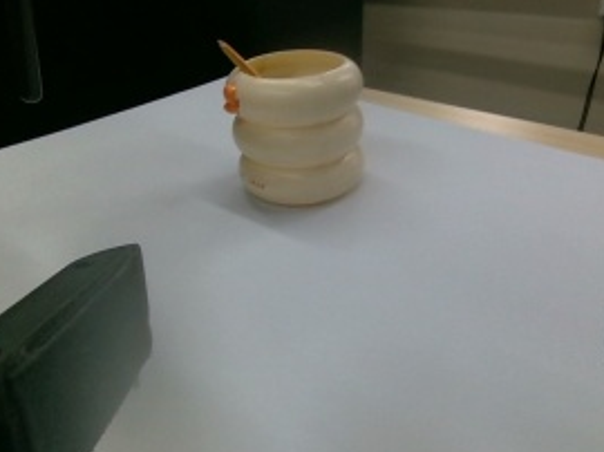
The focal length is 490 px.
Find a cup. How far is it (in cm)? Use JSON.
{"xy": [294, 106], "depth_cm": 32.8}
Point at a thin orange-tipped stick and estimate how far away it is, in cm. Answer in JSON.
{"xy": [231, 54], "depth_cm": 35.0}
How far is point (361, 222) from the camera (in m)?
0.355
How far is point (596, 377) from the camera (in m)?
0.228
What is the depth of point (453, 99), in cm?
166.3
